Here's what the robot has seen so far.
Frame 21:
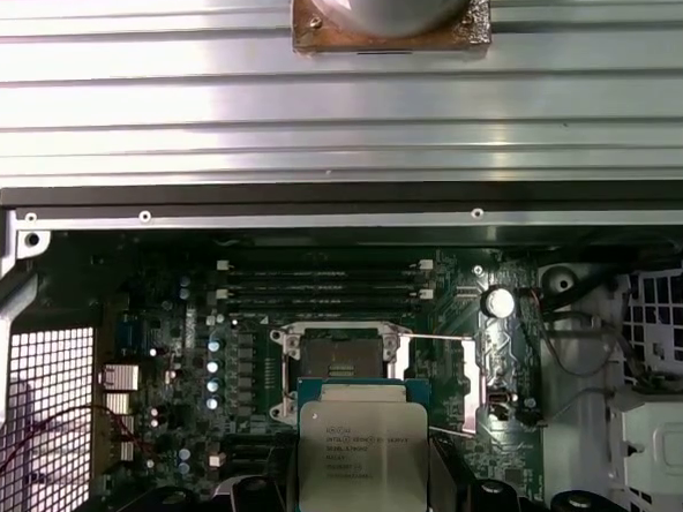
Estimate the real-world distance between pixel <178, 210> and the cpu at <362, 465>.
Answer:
12.2 cm
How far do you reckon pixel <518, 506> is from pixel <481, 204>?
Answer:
11.8 cm
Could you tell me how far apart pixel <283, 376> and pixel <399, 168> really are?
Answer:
18.4 cm
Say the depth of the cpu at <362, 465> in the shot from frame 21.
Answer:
14.8 cm
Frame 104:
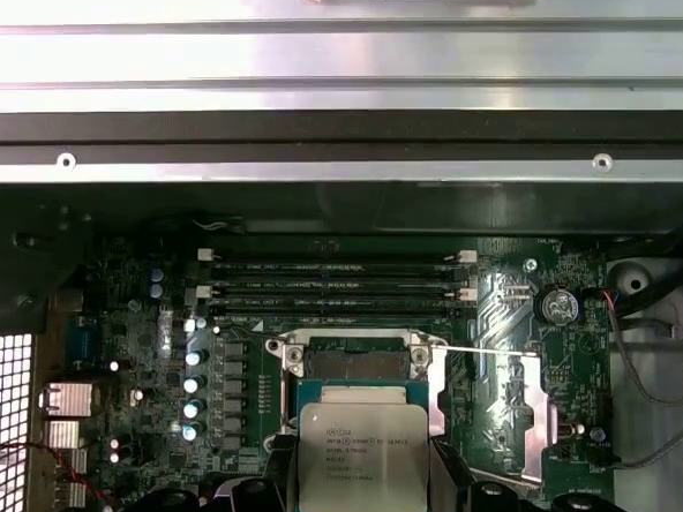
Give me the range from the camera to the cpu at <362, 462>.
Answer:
14.9 cm
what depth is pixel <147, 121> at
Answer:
11.7 cm
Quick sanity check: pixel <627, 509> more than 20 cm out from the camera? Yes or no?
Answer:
yes
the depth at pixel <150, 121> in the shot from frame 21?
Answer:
37.4 cm
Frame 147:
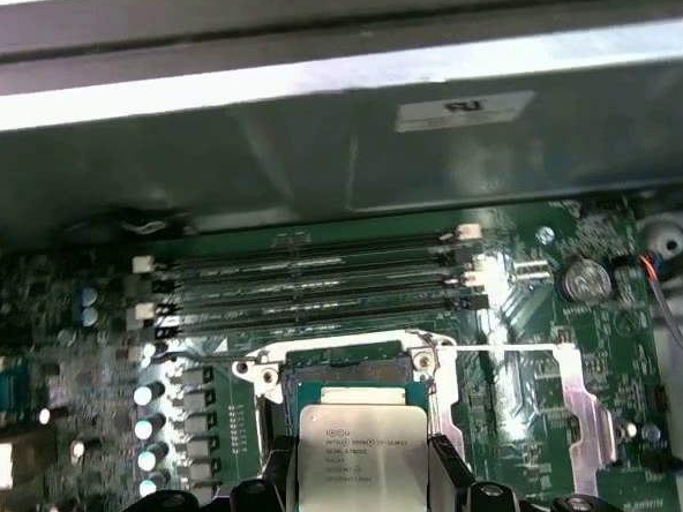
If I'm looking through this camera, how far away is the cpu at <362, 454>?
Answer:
15.0 cm
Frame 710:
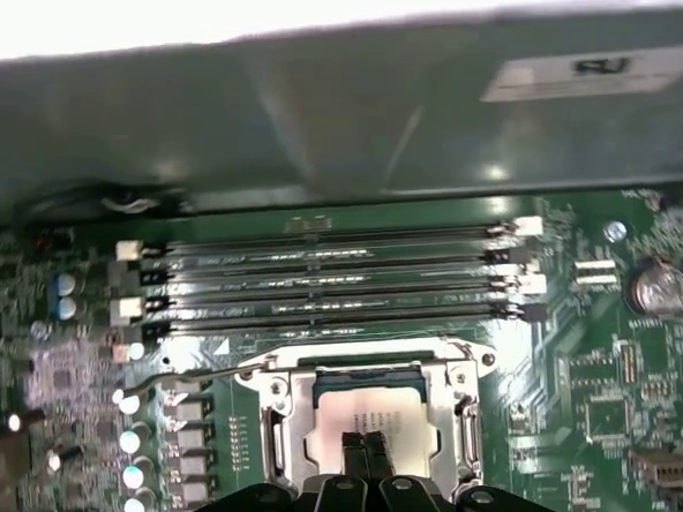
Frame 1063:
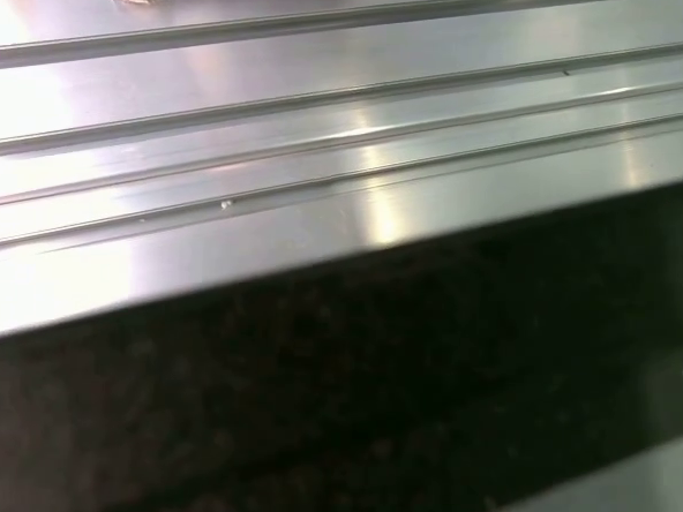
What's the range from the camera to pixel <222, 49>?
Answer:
20.6 cm
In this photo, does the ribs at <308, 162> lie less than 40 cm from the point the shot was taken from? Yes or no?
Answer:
yes
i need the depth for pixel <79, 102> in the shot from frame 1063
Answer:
18.8 cm
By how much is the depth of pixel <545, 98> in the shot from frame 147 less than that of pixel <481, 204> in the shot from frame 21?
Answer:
7.9 cm
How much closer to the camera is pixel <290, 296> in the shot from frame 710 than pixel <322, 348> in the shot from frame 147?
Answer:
3.1 cm
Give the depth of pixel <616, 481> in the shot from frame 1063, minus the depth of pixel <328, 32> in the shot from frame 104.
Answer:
-11.3 cm
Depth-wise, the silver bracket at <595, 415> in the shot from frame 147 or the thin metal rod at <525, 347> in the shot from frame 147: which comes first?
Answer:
the silver bracket
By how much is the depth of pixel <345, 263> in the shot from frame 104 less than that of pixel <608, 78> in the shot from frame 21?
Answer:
11.0 cm
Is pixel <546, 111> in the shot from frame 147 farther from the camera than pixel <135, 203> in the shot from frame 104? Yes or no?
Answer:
no
